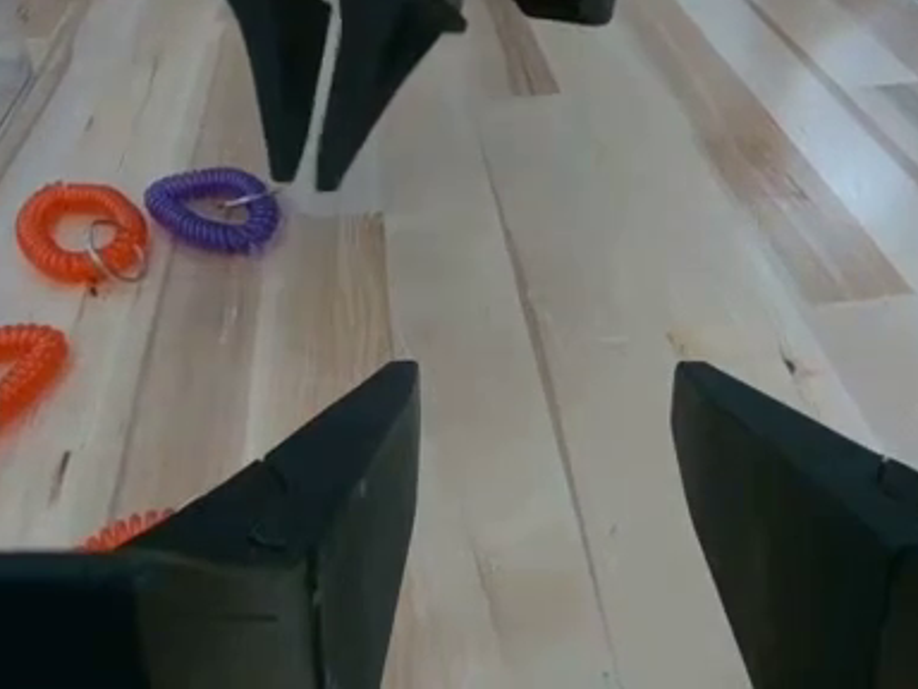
Horizontal centring requires the red spring keychain at (118, 259) to move toward the right.
In image coordinates, the gripper lies on the following side of the purple keychain at (228, 185): right.
